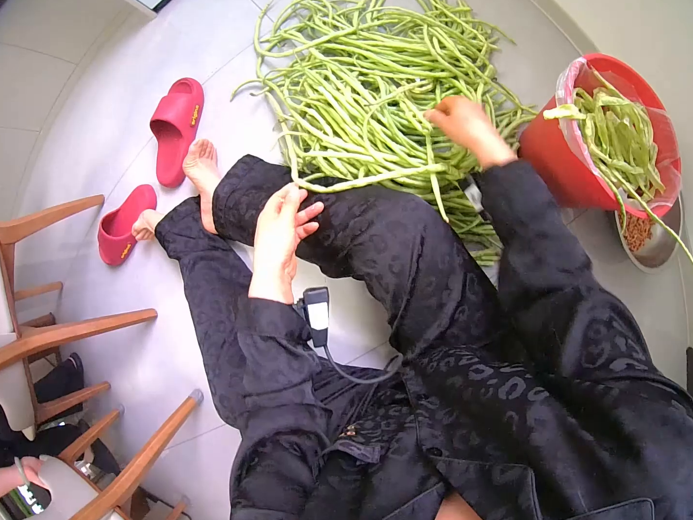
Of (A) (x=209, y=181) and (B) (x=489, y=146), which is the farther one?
(A) (x=209, y=181)

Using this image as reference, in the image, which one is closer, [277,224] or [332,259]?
[277,224]

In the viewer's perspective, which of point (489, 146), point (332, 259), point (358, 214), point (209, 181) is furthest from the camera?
point (209, 181)

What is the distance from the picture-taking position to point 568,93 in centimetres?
24.0

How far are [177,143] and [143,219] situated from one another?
188 millimetres

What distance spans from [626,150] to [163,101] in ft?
2.97

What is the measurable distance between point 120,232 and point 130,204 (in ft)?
0.26

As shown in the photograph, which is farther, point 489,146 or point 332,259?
point 332,259

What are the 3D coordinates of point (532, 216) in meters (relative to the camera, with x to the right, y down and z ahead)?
(0.193, -0.049, 0.264)

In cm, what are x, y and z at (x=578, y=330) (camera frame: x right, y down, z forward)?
(19.2, 5.6, 18.7)

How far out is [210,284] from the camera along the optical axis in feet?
1.71

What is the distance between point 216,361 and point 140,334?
438 millimetres

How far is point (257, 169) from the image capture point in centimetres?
54.7

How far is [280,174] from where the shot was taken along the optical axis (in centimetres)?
54.7

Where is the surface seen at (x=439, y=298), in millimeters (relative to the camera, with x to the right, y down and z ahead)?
(116, 47, 358)

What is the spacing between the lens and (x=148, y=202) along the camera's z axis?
62.9cm

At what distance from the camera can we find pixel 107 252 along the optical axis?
642 mm

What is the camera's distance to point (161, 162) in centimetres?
58.7

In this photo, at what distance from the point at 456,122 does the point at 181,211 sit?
54.3cm

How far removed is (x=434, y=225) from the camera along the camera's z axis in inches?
14.17

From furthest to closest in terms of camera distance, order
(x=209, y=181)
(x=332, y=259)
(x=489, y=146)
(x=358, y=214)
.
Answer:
1. (x=209, y=181)
2. (x=332, y=259)
3. (x=358, y=214)
4. (x=489, y=146)

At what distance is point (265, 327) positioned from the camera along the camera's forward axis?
308 millimetres

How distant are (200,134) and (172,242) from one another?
0.864 feet
